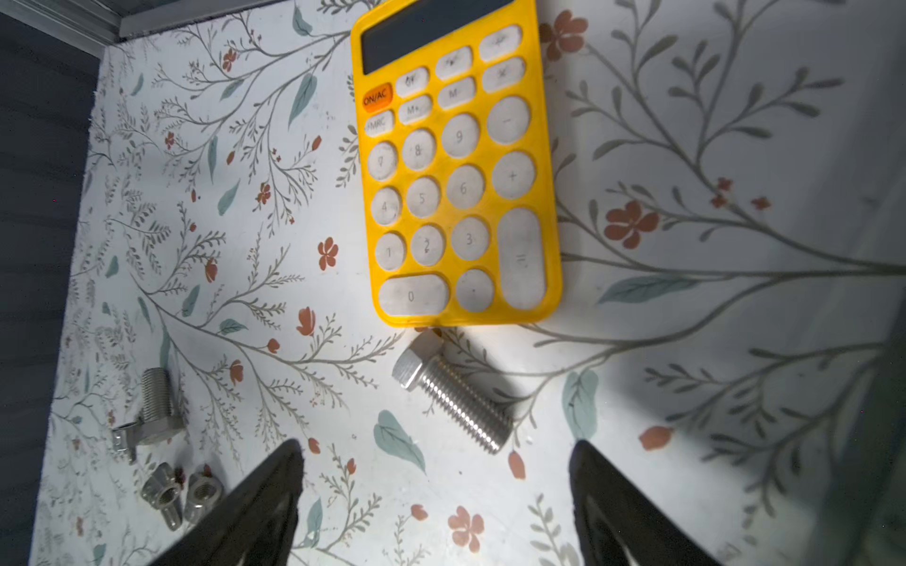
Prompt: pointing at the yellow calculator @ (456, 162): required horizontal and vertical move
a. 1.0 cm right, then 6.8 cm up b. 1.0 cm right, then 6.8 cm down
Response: a

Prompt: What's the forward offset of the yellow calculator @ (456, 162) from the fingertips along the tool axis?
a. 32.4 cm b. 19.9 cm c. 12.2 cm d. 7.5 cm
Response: d

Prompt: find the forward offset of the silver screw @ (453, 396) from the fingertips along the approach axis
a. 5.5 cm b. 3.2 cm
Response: b

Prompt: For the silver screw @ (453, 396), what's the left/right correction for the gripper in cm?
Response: 0.8 cm right.

